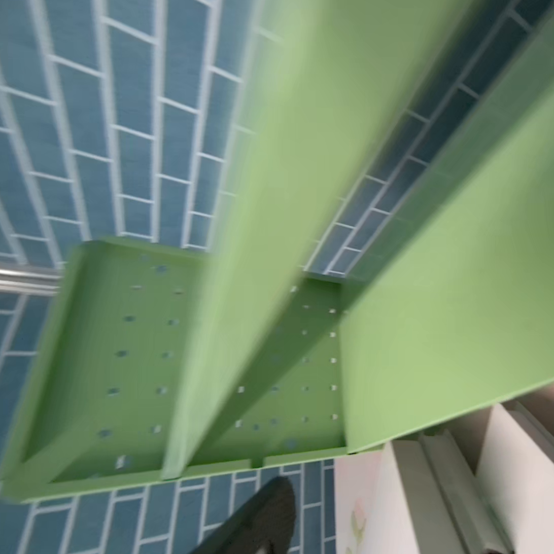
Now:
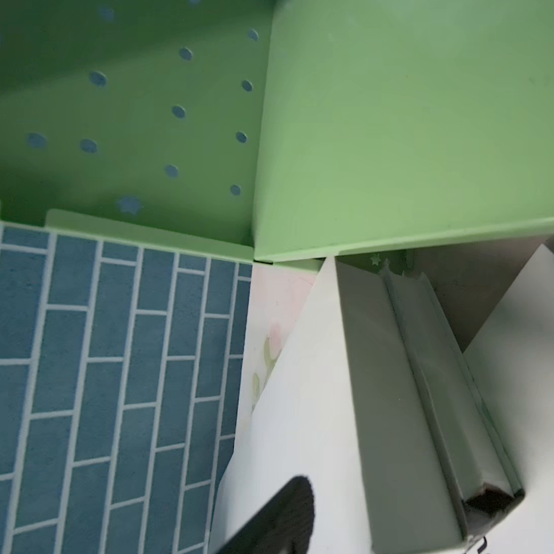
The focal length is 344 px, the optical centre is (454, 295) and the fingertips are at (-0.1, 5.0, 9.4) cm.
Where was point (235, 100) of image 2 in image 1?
[328, 370]
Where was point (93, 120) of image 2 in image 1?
[275, 408]
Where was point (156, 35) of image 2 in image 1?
[294, 358]
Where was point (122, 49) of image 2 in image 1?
[283, 371]
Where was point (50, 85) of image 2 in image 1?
[260, 400]
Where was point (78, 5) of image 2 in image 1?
[268, 361]
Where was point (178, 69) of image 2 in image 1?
[304, 368]
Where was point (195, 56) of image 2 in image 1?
[310, 359]
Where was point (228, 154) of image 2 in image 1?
[328, 400]
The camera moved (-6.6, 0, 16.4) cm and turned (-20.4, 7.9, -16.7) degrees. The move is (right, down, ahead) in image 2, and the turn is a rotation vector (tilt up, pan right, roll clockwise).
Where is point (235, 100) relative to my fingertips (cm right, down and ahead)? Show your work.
Match in image 1: (328, 370)
Lens distortion: small, but non-square pixels can throw off triangulation
Estimated depth ≈ 20.1 cm
Right of the camera ≈ -12.9 cm
Down from the camera ≈ -10.8 cm
From the fingertips = (right, down, depth) − fingertips = (-12.9, -10.8, 20.1) − (-0.1, 5.0, 9.4) = (-12.8, -15.8, 10.7) cm
Between the fingers? no
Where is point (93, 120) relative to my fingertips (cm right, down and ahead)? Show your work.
Match in image 1: (275, 408)
Lens distortion: small
Without the rotation = (275, 408) rotated by (20.4, -7.9, 16.7) degrees = (207, 221)
Disparity in x = 207 − 93 = 114 px
Pixels from centre = 207 − 454 = -247 px
Depth = (focal length × move right − pixels from centre × move ahead) / disparity = (344 × (-6.6) − (-247) × 16.4) / 114 = (-2270.4 − (-4050.8)) / 114 = 1780.4 / 114 = 15.6 cm
Right of the camera ≈ -16.4 cm
Down from the camera ≈ -7.5 cm
From the fingertips = (right, down, depth) − fingertips = (-16.4, -7.5, 15.6) − (-0.1, 5.0, 9.4) = (-16.3, -12.5, 6.2) cm
Between the fingers? no
